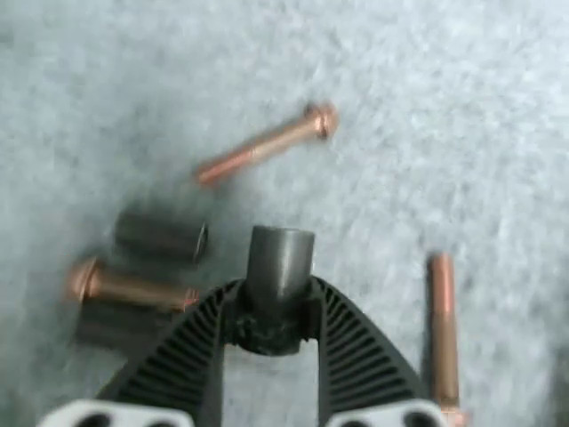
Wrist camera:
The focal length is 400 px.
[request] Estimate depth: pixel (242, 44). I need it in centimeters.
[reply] 21.7 cm
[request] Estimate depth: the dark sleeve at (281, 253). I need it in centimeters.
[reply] 11.5 cm
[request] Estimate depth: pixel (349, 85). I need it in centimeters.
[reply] 21.6 cm
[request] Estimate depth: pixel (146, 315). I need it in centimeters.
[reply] 14.9 cm
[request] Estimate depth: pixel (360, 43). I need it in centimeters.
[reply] 22.9 cm
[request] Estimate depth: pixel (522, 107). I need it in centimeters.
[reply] 22.6 cm
